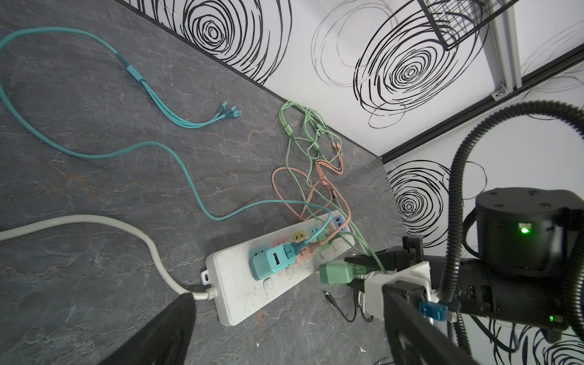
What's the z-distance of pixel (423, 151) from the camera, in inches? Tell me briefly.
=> Roughly 31.5 inches.
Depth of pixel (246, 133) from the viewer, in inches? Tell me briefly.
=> 15.5 inches, roughly.
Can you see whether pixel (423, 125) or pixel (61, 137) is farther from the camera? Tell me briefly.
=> Probably pixel (423, 125).
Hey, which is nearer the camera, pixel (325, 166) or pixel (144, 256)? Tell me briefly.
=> Should be pixel (144, 256).
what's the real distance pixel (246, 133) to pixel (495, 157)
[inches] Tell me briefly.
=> 30.3 inches or so.
